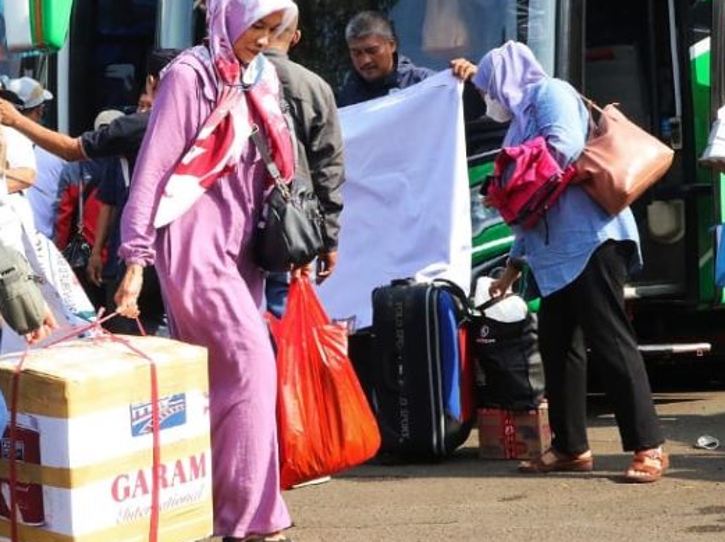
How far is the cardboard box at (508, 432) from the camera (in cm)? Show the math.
Edges: (477, 432), (549, 432)
True span ≈ 30.1 cm
Apparent span = 549 - 477 = 72 px
Focal length ≈ 1810 px
Depth = focal length · true span / apparent span = 1810 · 30.1 / 72 = 756.7 cm
